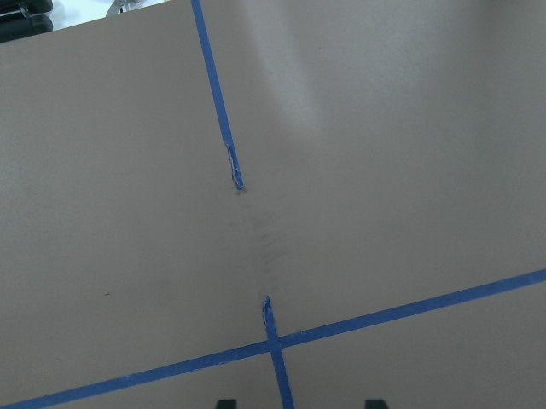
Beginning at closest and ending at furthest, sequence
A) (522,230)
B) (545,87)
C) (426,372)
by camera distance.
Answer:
(426,372) < (522,230) < (545,87)

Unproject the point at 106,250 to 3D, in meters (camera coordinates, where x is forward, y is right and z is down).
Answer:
(0.392, -0.165, 0.043)

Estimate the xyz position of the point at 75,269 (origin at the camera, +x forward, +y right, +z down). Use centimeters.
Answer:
(38.9, -19.4, 6.2)

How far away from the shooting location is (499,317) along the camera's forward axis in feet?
1.132

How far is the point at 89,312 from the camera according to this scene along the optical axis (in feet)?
1.233

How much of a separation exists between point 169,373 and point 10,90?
36.7cm

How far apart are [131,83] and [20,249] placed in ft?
0.691

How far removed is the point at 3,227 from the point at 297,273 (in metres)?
0.305

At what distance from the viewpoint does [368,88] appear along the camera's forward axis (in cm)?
41.9

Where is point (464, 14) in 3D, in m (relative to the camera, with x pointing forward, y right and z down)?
(0.434, 0.210, -0.211)

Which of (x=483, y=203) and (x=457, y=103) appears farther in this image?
(x=457, y=103)

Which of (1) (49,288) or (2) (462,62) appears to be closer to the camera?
(1) (49,288)

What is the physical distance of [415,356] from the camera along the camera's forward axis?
0.342 m

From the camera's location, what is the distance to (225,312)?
1.200ft

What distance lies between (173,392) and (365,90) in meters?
0.348

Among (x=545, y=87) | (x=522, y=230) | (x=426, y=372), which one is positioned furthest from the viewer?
(x=545, y=87)

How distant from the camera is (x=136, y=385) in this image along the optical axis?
1.160 ft

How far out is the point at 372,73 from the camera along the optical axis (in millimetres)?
423

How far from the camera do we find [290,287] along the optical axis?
0.367 m

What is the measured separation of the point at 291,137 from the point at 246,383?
0.238m

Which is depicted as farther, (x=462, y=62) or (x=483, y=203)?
(x=462, y=62)

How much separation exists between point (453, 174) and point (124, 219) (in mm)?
327

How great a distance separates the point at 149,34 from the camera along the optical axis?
46.2 centimetres
